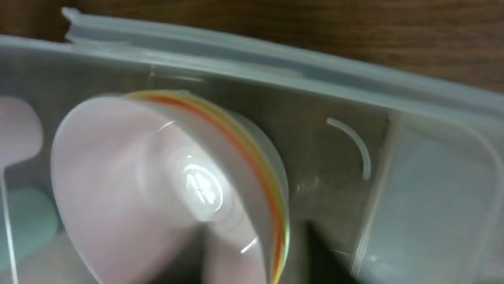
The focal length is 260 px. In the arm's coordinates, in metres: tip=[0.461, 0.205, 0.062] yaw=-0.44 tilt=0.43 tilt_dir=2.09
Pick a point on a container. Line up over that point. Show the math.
Container: at (412, 220)
Going straight down, the gripper lands at: (289, 178)
Error right in the image ~ 0.068 m
Error up in the image ~ -0.015 m
Image right, in the arm's axes = (cos(yaw), sin(yaw)) = (cos(-0.44), sin(-0.44)) = (0.905, -0.426)
Image up, in the arm's axes = (-sin(yaw), cos(yaw)) = (0.426, 0.905)
Move = error right * image right + error up * image up = 0.068 * (0.905, -0.426) + (-0.015) * (0.426, 0.905) = (0.055, -0.043) m
Goal = tip + move = (0.461, 0.205) + (0.055, -0.043) = (0.516, 0.162) m
Distance to move = sqrt(0.055**2 + (-0.043)**2) = 0.070 m
Lined up to begin with (within 0.02 m)? 0.070 >= 0.02, so no
